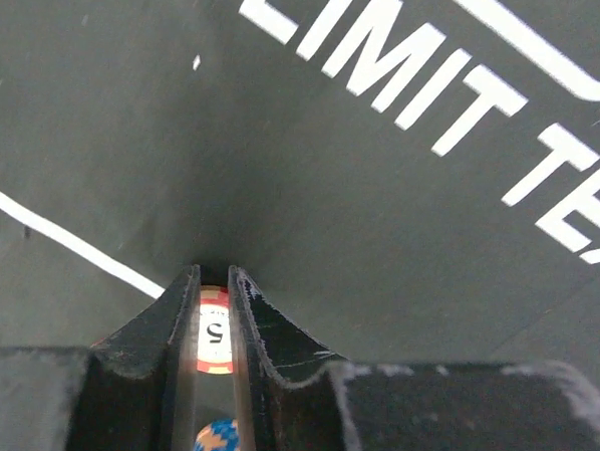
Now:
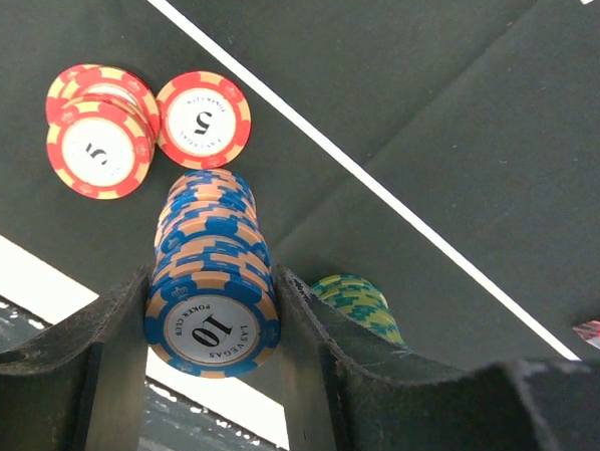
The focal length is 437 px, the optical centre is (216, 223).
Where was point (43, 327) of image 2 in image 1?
out of view
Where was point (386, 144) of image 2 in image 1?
hidden
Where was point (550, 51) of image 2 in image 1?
[599, 333]
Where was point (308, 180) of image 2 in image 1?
hidden
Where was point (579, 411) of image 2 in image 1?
on the gripper
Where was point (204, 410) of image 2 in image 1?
out of view
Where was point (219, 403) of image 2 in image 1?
out of view
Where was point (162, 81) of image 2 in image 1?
hidden
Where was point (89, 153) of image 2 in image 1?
hidden
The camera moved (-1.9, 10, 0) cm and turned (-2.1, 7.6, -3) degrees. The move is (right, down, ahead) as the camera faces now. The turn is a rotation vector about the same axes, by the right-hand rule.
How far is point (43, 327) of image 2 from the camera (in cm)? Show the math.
Match in image 1: out of view, so can't triangulate
Depth ≈ 23.4 cm
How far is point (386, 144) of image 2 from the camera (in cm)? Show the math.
Match in image 1: hidden, so can't triangulate
Depth ≈ 17.9 cm
